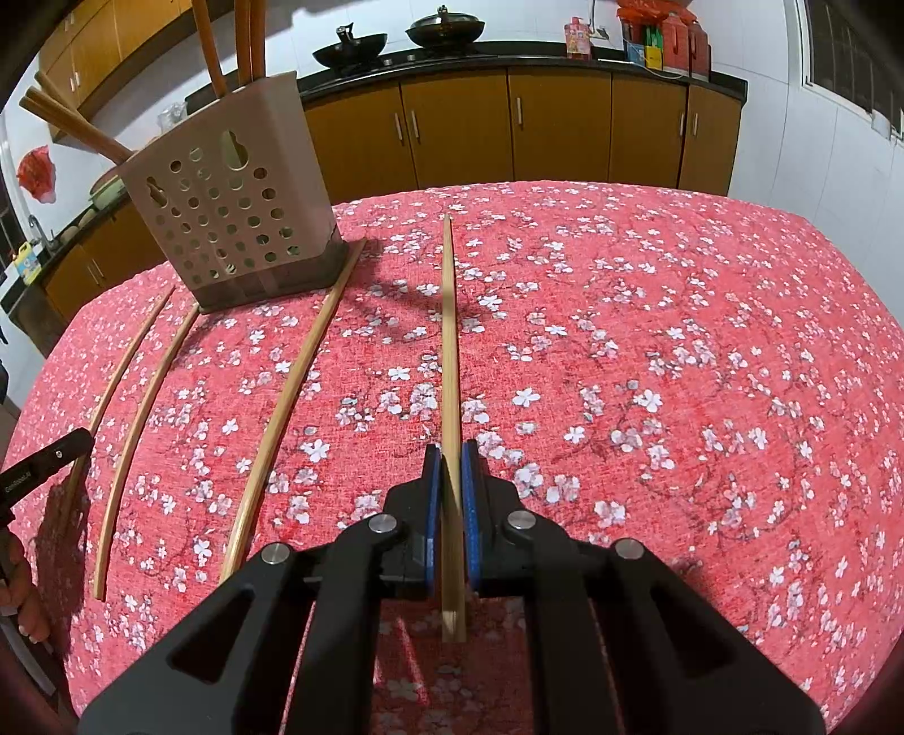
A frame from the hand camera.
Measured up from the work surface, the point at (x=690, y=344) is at 0 millimeters.
